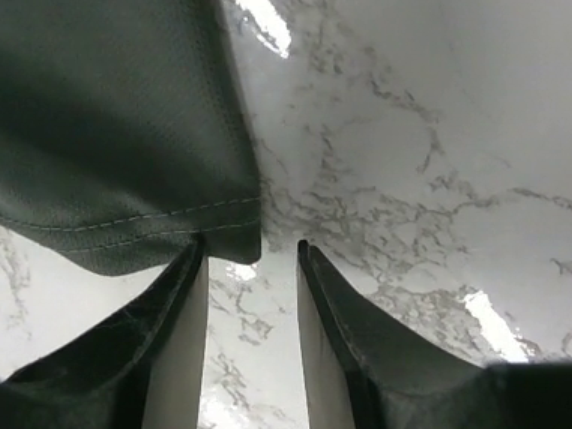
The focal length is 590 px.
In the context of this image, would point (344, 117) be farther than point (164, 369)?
Yes

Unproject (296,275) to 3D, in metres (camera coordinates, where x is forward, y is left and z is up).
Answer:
(0.161, -0.003, -0.016)

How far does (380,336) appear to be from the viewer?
3.54 inches

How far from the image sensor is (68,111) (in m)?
0.145

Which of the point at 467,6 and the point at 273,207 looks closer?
the point at 467,6

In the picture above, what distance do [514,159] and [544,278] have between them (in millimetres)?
33

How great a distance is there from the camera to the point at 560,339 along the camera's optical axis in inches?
5.95

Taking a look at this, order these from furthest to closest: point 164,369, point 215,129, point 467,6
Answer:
point 215,129, point 467,6, point 164,369

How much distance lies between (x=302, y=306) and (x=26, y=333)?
0.405 ft

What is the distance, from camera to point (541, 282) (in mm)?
143

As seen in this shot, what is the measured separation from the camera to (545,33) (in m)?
0.111

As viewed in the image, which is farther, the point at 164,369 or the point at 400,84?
the point at 400,84

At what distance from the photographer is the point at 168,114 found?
0.456 ft

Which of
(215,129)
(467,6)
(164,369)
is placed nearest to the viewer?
(164,369)

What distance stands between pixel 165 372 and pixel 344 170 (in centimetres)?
7.2

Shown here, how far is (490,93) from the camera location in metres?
0.120

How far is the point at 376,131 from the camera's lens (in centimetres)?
13.1

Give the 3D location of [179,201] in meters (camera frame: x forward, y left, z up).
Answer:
(0.152, 0.028, 0.003)

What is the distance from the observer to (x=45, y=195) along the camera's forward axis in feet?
0.516

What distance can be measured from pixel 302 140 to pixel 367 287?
45mm

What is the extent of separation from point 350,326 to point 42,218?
0.345 feet

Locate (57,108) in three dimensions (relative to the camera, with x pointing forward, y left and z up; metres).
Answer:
(0.145, 0.058, 0.027)

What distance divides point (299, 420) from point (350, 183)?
0.093 metres
